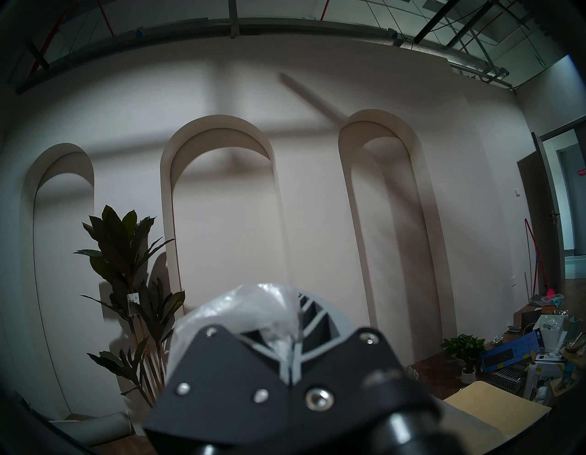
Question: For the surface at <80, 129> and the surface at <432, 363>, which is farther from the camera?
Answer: The surface at <432, 363>

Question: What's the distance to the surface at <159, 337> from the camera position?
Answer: 1.23 m

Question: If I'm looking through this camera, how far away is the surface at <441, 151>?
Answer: 1.82 m

